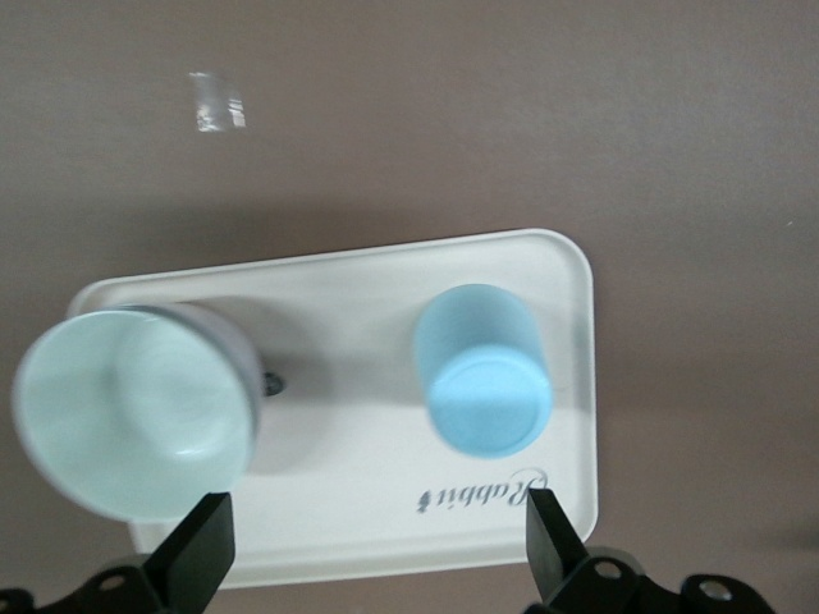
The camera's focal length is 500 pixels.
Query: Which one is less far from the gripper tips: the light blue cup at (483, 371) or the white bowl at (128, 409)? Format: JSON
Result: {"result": "light blue cup"}
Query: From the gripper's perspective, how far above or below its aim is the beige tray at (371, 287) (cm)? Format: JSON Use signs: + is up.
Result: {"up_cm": 6.6}
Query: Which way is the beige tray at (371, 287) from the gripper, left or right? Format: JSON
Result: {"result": "left"}
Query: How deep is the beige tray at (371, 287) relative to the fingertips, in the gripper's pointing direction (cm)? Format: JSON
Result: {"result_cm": 13.4}
